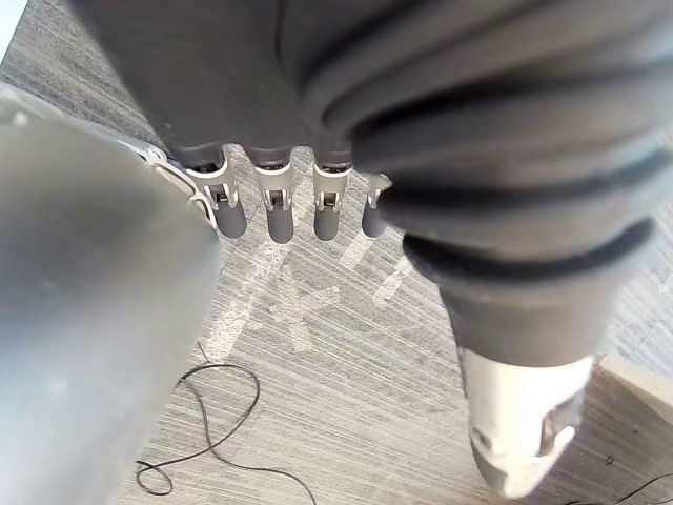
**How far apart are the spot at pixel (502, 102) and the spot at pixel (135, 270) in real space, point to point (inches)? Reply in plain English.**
They're about 6.9 inches apart.

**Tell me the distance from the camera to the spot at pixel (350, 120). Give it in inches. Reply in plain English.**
About 2.4 inches from the camera.

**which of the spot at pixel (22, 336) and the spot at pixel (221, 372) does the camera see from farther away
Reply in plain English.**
the spot at pixel (221, 372)

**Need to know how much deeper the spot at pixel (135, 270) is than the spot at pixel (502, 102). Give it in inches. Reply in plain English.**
The spot at pixel (135, 270) is 4.5 inches farther back.

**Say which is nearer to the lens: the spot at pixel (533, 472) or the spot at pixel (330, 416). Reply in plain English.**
The spot at pixel (533, 472) is closest.

